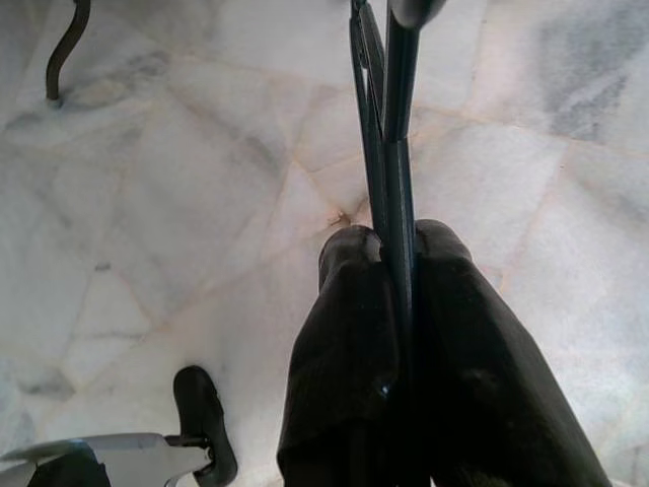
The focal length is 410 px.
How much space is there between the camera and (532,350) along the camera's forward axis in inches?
2.40

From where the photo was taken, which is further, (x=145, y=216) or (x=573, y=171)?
(x=145, y=216)

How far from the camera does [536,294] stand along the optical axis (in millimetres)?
594

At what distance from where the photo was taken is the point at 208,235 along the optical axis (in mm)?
700

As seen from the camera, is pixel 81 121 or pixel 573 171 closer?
pixel 573 171

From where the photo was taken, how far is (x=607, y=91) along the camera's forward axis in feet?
2.012

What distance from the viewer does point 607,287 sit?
0.579 m

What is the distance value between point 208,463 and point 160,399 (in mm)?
144

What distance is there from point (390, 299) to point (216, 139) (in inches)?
28.15

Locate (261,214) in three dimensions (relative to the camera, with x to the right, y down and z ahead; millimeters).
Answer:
(-109, -44, 686)

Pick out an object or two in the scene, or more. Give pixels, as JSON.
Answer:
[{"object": "thin dark hanger", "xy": [390, 122]}]

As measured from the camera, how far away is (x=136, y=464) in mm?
426

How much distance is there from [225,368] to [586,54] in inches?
29.78

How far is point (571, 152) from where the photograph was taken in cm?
61.1

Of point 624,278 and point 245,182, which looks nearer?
point 624,278

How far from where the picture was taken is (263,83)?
2.366 feet

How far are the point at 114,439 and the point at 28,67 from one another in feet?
2.791

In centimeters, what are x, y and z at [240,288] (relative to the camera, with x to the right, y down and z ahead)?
(-14.1, 8.0, 67.5)
